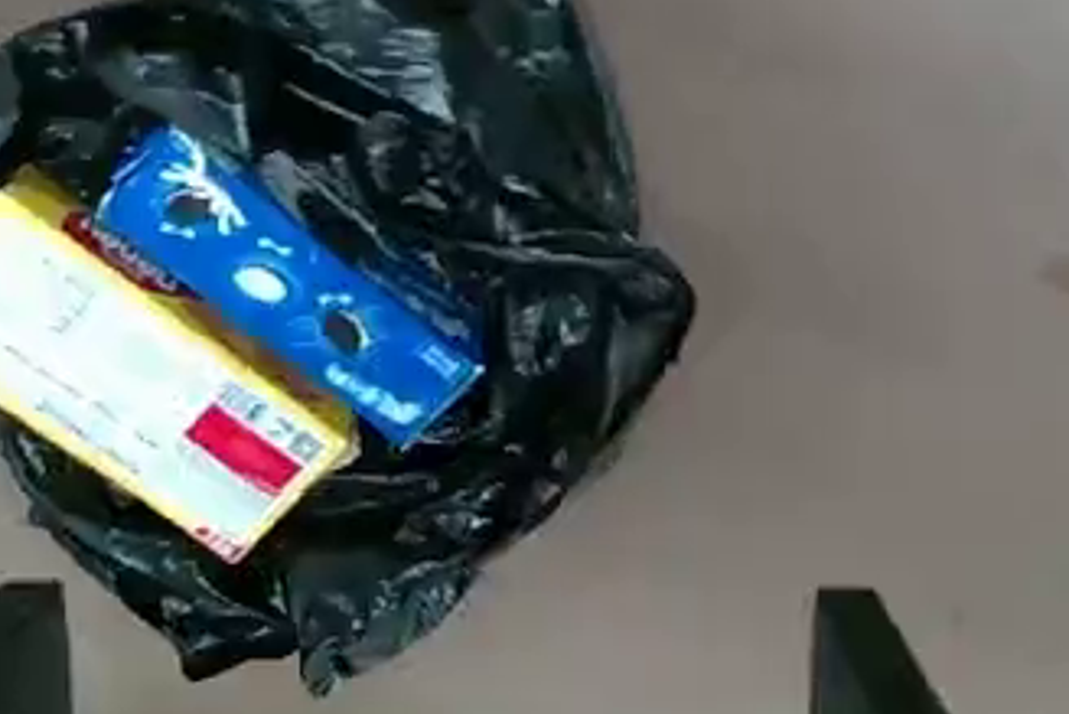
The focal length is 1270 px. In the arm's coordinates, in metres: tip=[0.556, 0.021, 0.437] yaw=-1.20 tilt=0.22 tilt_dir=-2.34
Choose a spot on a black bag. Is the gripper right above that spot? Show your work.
Black bag: at (389, 57)
Spot straight below the gripper: (419, 37)
Offset right in the picture ≈ -0.011 m
Offset up in the picture ≈ -0.006 m
Picture right, in the arm's axes = (cos(yaw), sin(yaw)) = (cos(-1.20), sin(-1.20)) = (0.362, -0.932)
Picture up, in the arm's axes = (-sin(yaw), cos(yaw)) = (0.932, 0.362)
Move = offset right * picture right + offset up * picture up = -0.011 * (0.362, -0.932) + (-0.006) * (0.932, 0.362) = (-0.010, 0.008) m
New position = tip + move = (0.556, 0.021) + (-0.010, 0.008) = (0.546, 0.029) m
Distance to move = sqrt((-0.010)^2 + 0.008^2) = 0.013 m
Lined up (within 0.02 m)? 0.013 < 0.02, so yes
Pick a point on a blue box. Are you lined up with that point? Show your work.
Blue box: at (366, 340)
Spot straight below the gripper: (419, 37)
Offset right in the picture ≈ -0.028 m
Offset up in the picture ≈ -0.144 m
Picture right, in the arm's axes = (cos(yaw), sin(yaw)) = (cos(-1.20), sin(-1.20)) = (0.362, -0.932)
Picture up, in the arm's axes = (-sin(yaw), cos(yaw)) = (0.932, 0.362)
Move = offset right * picture right + offset up * picture up = -0.028 * (0.362, -0.932) + (-0.144) * (0.932, 0.362) = (-0.144, -0.026) m
New position = tip + move = (0.556, 0.021) + (-0.144, -0.026) = (0.412, -0.005) m
Distance to move = sqrt((-0.144)^2 + (-0.026)^2) = 0.146 m
Lined up (within 0.02 m)? 0.146 >= 0.02, so no
